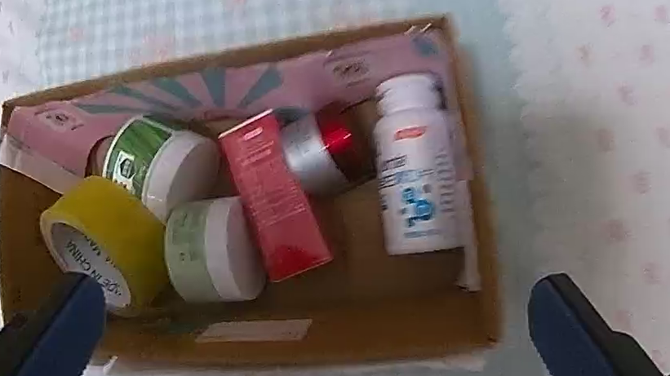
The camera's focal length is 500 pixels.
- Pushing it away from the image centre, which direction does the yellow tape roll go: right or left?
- Left.
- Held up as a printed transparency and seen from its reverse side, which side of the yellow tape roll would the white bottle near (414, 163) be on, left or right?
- Left.
